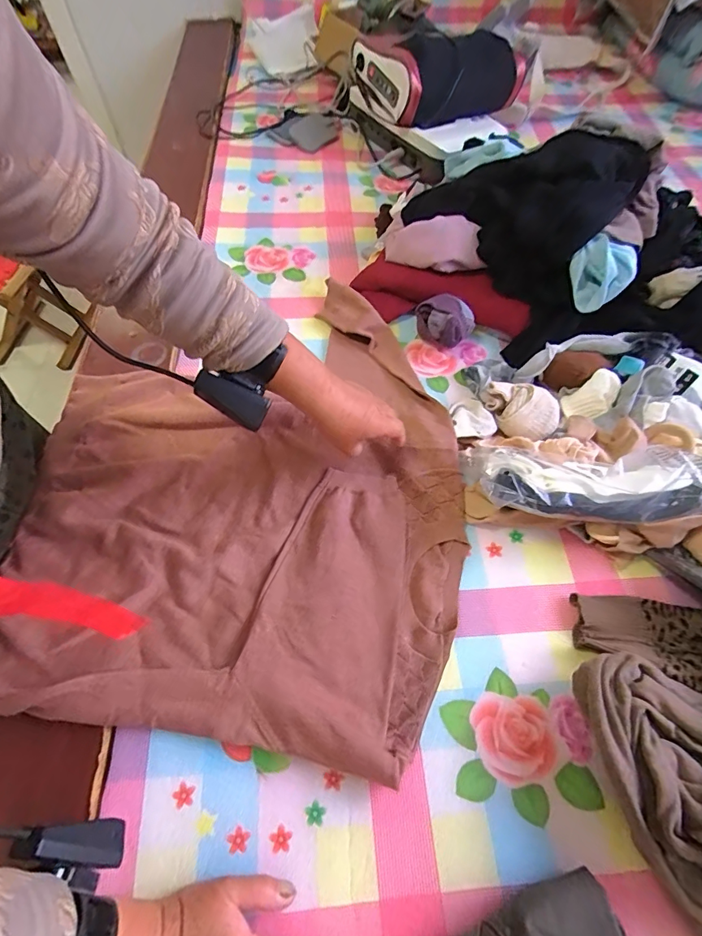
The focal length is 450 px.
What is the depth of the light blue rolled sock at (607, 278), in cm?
62.4
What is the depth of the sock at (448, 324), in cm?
66.8
